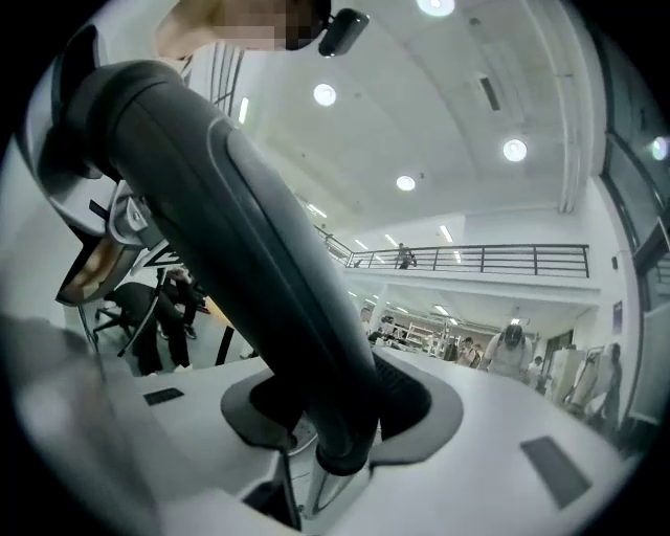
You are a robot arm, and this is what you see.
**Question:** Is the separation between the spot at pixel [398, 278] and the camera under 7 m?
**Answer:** yes

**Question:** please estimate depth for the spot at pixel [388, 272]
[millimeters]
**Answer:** about 4943 mm

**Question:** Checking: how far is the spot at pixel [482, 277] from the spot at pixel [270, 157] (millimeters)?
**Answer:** about 8258 mm

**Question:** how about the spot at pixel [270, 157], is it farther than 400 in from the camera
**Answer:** no

